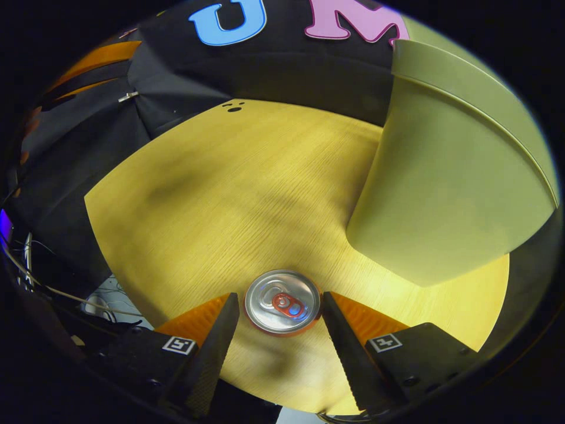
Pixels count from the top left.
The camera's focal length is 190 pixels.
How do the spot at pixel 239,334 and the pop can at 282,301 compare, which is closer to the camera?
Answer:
the pop can at 282,301
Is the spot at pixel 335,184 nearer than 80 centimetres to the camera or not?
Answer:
yes
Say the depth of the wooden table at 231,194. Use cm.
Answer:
31 centimetres.
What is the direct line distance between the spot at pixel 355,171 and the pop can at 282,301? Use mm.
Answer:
They're about 296 millimetres apart.
